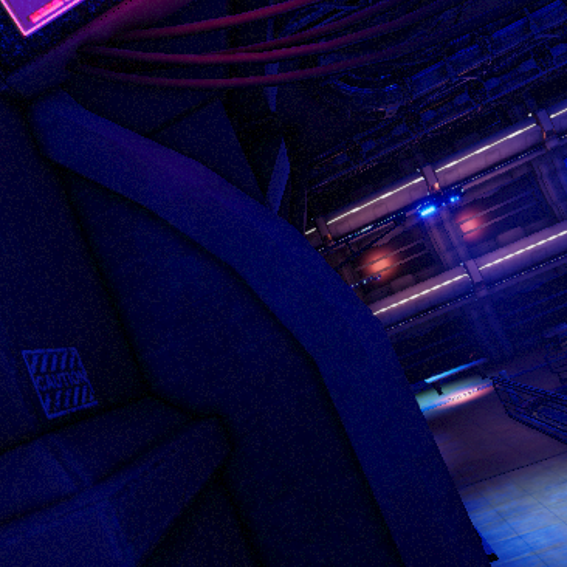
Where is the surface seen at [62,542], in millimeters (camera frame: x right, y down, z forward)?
(-1333, 1568, 2677)

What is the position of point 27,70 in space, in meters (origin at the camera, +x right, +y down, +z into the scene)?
(-2.91, -2.36, 5.59)

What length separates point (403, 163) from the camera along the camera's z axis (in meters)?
24.7

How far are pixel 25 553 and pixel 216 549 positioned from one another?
91.3 inches

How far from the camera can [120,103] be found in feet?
26.4

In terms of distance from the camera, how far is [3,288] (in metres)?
3.91

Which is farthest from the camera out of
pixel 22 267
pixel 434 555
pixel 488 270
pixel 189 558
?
pixel 488 270

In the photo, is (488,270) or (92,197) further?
(488,270)

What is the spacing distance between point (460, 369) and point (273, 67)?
51.8 ft

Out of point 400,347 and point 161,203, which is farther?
point 400,347

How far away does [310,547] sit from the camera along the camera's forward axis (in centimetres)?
559

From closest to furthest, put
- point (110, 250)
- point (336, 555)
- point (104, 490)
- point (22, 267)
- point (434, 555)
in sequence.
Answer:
point (104, 490), point (22, 267), point (434, 555), point (336, 555), point (110, 250)

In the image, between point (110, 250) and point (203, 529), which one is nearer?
point (203, 529)

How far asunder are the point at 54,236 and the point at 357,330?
3.48 m

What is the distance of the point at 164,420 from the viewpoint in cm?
512

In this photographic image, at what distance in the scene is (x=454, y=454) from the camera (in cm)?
1339

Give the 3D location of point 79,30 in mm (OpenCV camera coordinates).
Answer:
(-2227, -2691, 5493)

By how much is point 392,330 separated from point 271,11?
19319 mm

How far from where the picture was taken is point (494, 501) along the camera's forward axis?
32.3 ft

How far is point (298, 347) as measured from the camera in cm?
584

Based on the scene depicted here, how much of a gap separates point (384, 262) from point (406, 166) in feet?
14.5

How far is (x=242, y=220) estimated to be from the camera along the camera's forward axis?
225 inches

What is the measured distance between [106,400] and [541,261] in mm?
22750
